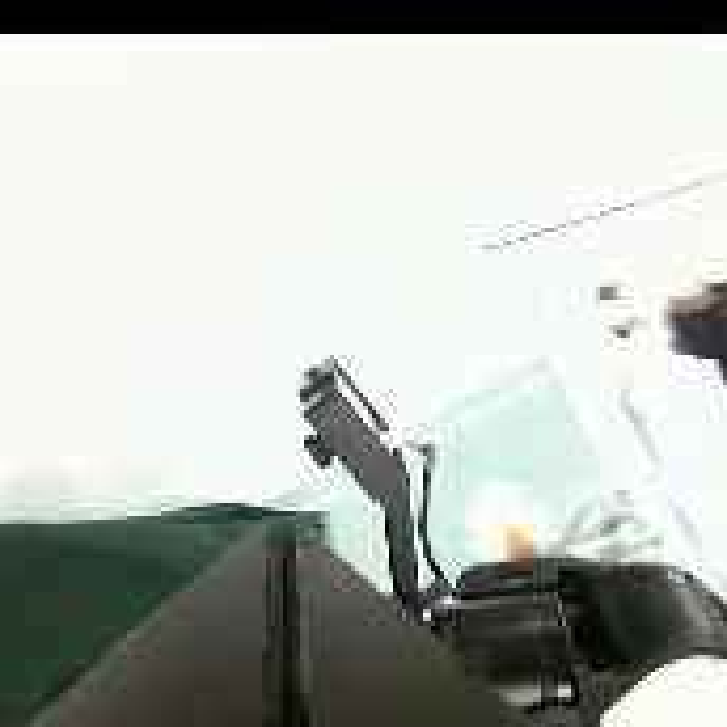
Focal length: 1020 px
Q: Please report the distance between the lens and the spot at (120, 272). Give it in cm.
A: 67.6 cm
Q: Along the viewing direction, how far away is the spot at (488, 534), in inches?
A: 32.4 in
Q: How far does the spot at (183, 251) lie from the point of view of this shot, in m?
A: 0.724 m
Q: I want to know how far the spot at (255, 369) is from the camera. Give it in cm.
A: 72.0 cm
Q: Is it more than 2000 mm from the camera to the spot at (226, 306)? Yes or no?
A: no
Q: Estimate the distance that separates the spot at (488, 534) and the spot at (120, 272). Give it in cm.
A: 36.2 cm
